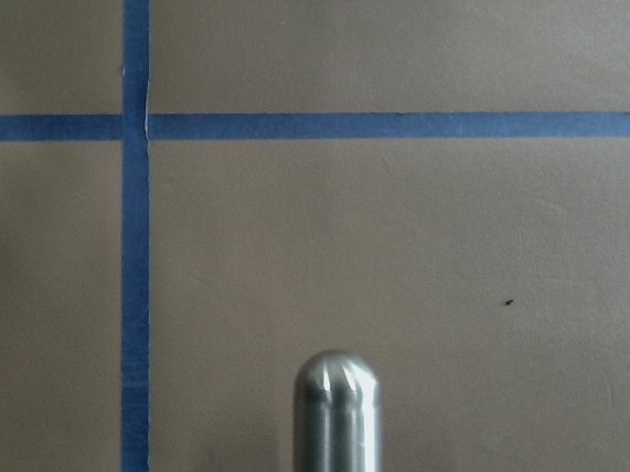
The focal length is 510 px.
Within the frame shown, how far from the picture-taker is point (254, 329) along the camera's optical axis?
183 mm

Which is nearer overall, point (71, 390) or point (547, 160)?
point (71, 390)

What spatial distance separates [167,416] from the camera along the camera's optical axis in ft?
0.584

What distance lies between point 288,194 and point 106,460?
11.4cm

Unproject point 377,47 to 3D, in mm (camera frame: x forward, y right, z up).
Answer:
(197, 24, 71)

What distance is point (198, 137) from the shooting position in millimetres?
189

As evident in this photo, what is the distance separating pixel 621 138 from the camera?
0.659ft

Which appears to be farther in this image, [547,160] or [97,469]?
[547,160]

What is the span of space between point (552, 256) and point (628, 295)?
3.2 cm

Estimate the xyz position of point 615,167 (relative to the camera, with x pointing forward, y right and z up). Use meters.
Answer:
(0.200, 0.114, 0.026)

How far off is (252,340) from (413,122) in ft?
0.330

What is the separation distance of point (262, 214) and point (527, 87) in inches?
4.43

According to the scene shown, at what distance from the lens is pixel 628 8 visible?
20.6 cm

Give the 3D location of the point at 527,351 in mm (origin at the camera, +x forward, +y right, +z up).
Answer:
(190, 78, -42)

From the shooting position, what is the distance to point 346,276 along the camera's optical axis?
7.39 inches

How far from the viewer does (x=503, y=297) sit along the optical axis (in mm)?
191

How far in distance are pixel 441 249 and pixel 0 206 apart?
161mm

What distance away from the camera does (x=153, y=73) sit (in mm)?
190

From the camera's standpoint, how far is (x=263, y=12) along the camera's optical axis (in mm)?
195

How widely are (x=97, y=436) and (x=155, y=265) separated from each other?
6.3cm
